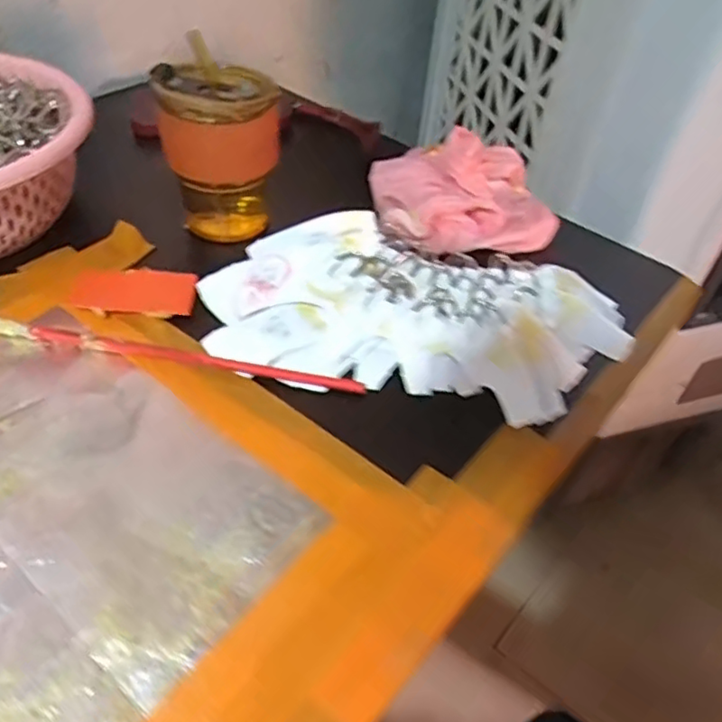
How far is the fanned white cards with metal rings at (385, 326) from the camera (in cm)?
43.6
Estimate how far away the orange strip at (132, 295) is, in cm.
45.0
